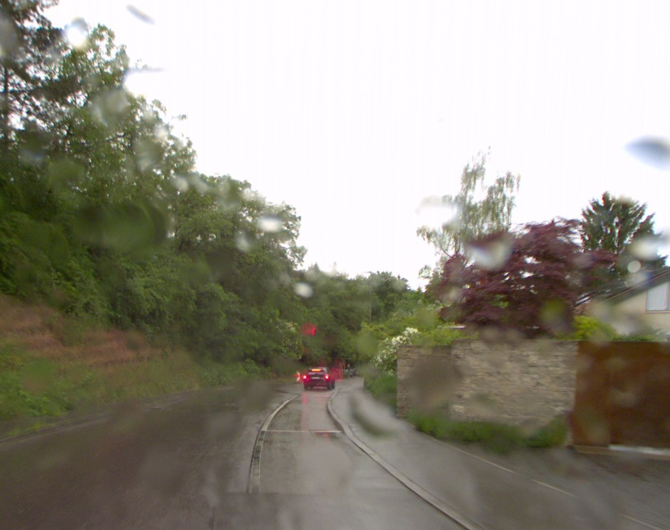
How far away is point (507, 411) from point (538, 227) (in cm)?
379

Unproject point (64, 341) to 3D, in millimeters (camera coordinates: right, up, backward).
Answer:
(-10111, -2620, -17950)

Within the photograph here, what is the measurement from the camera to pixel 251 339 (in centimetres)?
4561

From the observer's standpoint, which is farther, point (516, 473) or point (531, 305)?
point (531, 305)

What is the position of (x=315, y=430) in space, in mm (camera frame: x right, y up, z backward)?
(-512, -4078, -13007)

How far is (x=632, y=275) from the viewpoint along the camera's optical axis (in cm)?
4529

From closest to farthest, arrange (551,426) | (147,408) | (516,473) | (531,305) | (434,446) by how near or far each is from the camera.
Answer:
(516,473) → (434,446) → (551,426) → (531,305) → (147,408)

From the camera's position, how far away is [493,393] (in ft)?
37.7

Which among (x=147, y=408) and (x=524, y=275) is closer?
(x=524, y=275)

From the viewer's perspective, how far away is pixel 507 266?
11918mm

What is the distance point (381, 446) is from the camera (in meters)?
9.96

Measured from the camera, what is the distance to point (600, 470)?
8281mm

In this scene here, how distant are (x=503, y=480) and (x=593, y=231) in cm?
5053

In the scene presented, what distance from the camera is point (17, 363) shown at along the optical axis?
13.9 metres

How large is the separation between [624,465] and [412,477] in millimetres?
3897

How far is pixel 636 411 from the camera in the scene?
11.0 meters

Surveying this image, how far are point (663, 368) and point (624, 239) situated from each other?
45847 mm

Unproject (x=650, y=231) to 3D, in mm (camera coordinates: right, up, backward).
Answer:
(26407, 2149, -54915)

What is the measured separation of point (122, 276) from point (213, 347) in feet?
55.2

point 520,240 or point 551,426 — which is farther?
point 520,240

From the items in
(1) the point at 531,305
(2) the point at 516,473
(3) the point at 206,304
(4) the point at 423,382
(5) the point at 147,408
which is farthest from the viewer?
(3) the point at 206,304

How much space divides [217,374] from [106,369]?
16.0 meters

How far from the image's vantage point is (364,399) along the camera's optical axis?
23.4m
